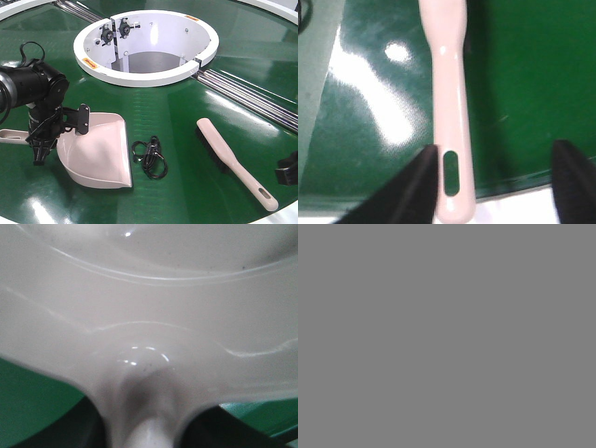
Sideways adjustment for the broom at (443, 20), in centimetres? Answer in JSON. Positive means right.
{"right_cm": -3.8}

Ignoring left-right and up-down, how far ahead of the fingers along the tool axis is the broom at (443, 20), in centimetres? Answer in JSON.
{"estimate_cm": 16.6}

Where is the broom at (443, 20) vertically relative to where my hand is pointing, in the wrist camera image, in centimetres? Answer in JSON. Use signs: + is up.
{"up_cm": 2.1}

